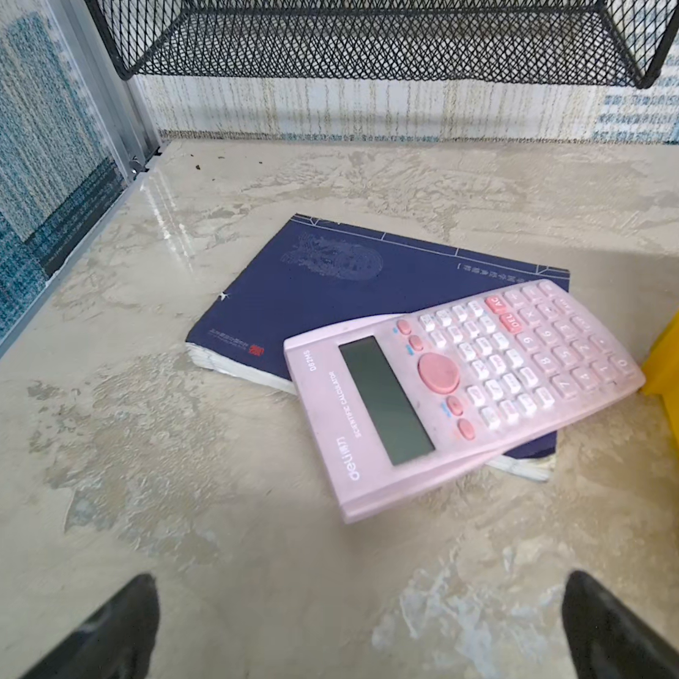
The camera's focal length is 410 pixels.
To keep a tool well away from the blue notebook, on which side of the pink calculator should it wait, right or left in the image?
right
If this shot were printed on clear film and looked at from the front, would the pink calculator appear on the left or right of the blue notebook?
right
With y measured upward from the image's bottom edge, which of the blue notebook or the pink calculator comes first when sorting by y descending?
the blue notebook
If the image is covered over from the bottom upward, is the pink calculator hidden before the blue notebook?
yes
